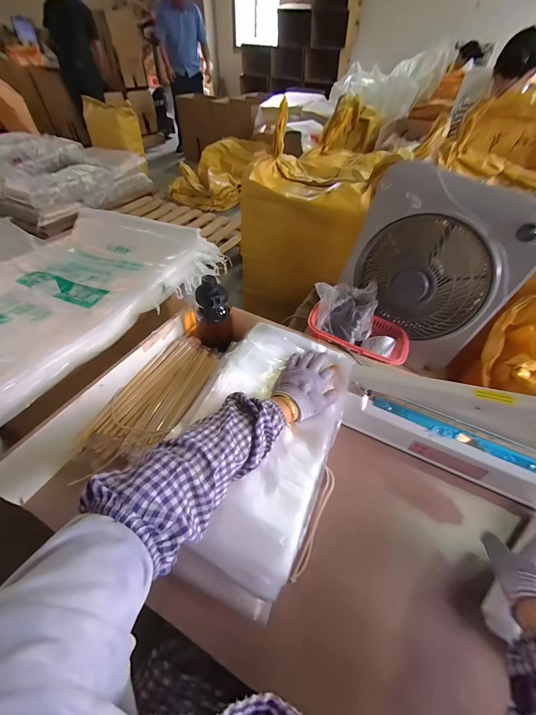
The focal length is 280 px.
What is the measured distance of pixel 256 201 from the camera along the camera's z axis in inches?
34.23

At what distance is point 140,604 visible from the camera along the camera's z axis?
22.6cm

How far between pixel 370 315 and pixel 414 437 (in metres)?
0.267

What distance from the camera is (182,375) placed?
603 millimetres

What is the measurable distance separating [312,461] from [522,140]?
115.9cm

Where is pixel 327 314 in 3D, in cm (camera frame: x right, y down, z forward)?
(14.1, -10.2, 65.0)

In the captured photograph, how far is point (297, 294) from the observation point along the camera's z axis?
101.2cm

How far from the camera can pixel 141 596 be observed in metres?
0.223

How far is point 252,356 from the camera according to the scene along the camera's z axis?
0.552m

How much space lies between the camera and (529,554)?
1.137 feet

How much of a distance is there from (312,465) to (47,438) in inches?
16.77

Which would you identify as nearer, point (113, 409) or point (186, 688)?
point (186, 688)

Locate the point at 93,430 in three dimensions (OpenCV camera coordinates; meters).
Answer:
(-0.322, 0.134, 0.512)

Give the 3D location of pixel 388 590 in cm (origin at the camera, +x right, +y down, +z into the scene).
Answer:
(18.4, 35.6, 42.2)

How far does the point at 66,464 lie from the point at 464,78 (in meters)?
3.041

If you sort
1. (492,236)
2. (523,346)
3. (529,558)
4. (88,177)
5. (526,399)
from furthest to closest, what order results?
(88,177)
(523,346)
(492,236)
(526,399)
(529,558)

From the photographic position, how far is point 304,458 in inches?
17.45

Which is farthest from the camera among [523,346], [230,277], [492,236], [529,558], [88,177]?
[88,177]

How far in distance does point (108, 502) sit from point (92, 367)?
1.299 feet

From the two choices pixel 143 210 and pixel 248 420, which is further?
pixel 143 210

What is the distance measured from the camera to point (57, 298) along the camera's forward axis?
2.090 ft

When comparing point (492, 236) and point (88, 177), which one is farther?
point (88, 177)

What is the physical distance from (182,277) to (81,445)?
0.447m
